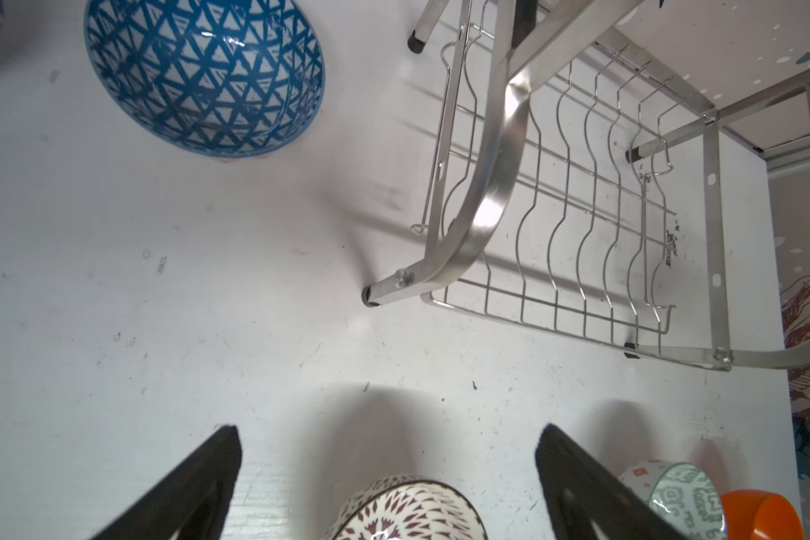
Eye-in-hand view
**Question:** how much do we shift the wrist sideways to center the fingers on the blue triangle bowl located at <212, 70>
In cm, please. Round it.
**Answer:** Left by 12 centimeters

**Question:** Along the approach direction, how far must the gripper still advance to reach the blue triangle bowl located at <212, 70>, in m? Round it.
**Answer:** 0.18 meters

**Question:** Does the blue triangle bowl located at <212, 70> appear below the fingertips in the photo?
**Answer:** No

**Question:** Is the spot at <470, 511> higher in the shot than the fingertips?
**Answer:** No

